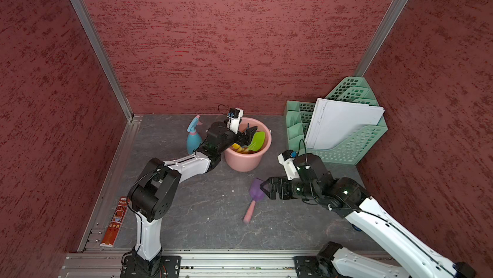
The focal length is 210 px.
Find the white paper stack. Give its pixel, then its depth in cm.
(329, 123), 92.5 cm
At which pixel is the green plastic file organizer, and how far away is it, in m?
(343, 128), 0.933 m
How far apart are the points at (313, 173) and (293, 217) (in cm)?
42.5
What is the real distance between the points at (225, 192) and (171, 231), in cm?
26.8
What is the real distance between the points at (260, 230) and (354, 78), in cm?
83.1
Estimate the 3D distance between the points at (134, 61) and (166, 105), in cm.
29.3
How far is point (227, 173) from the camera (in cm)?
99.8
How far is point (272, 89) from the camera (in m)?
1.130
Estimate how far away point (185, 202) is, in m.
0.908
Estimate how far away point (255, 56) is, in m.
0.982
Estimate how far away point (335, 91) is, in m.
1.101
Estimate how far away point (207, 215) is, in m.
0.879
